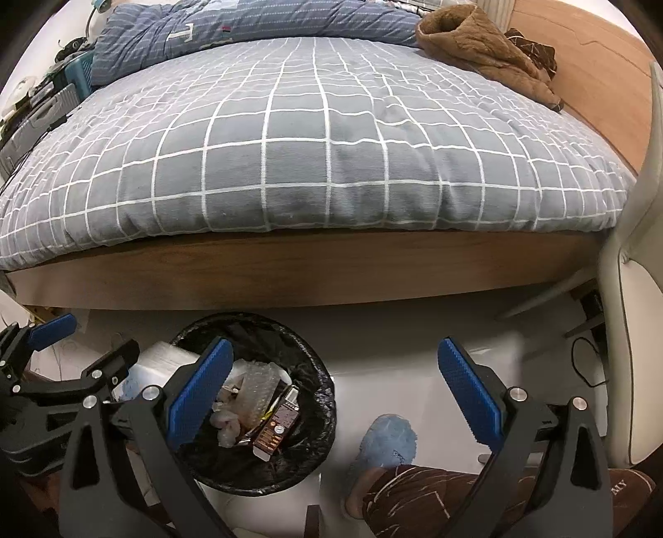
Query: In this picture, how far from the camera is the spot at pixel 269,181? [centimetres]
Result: 17.3 cm.
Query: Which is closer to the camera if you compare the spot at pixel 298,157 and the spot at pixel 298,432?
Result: The spot at pixel 298,157.
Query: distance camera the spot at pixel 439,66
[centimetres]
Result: 41.6 cm.
